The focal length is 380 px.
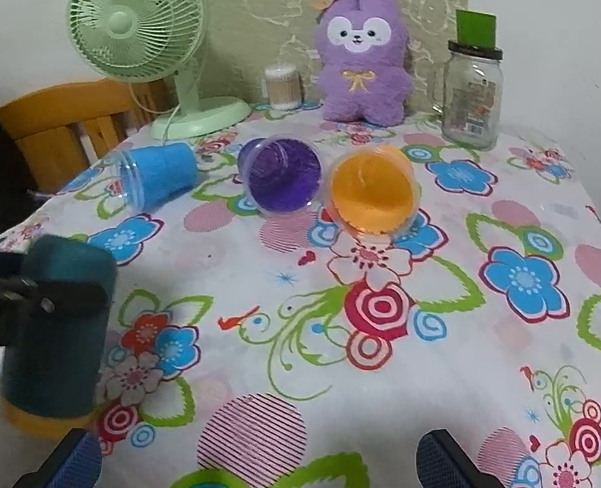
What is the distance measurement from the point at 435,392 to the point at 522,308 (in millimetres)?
106

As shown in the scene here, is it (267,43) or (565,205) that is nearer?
(565,205)

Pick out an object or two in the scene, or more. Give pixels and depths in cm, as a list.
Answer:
- tablecloth (323, 371): 21.7 cm

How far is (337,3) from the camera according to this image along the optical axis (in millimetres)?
504

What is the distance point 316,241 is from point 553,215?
0.860 ft

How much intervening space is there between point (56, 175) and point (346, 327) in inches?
39.94

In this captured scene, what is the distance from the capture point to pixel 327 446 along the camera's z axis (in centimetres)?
17.8

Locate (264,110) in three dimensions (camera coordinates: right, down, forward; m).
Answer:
(-0.057, -0.237, 0.643)

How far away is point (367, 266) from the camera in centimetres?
28.9

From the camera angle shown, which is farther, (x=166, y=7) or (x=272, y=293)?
(x=166, y=7)

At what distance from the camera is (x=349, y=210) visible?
13.14 inches

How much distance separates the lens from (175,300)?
0.912 ft

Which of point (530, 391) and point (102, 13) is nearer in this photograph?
point (530, 391)

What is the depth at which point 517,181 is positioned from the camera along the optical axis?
15.80 inches

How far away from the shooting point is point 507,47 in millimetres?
493

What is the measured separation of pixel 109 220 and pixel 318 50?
1.304 ft

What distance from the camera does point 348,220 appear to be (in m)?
0.33

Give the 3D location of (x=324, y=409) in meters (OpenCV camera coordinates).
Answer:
(0.015, 0.091, 0.197)
